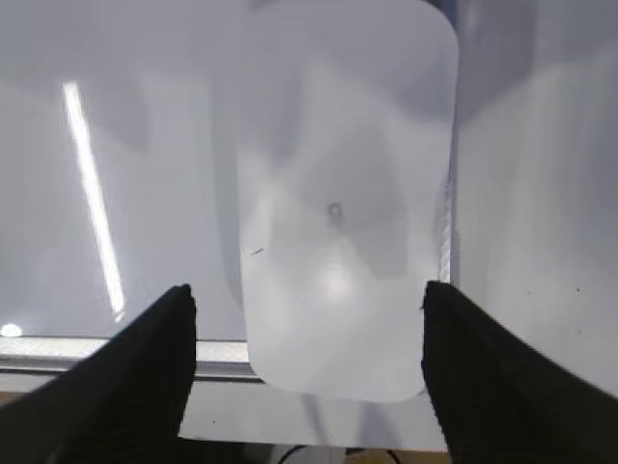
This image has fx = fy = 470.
Prompt: Need the camera-distance difference: the spot at pixel (55,223) minus the eraser at (343,193).
Options: 2.5 inches | 3.5 inches
Response: 2.5 inches

Prompt: Please tell me the depth of the spot at pixel (40,344) as seen from the camera.
Options: 4.2 inches | 17.2 inches | 8.4 inches
Response: 8.4 inches

Prompt: What distance separates the spot at pixel (601,120) from the camera?
Options: 6.3 inches | 3.7 inches
Response: 6.3 inches

Prompt: I want to know how far the spot at pixel (52,198) is from the camera.
Options: 7.7 inches | 4.3 inches | 13.9 inches
Response: 7.7 inches

Prompt: Let me know the depth of the spot at pixel (276,204).
Options: 2.8 inches | 5.6 inches | 3.9 inches
Response: 5.6 inches

Prompt: closest to cam between the spot at pixel (409,29) and the spot at pixel (67,225)?
Options: the spot at pixel (409,29) | the spot at pixel (67,225)
Response: the spot at pixel (409,29)

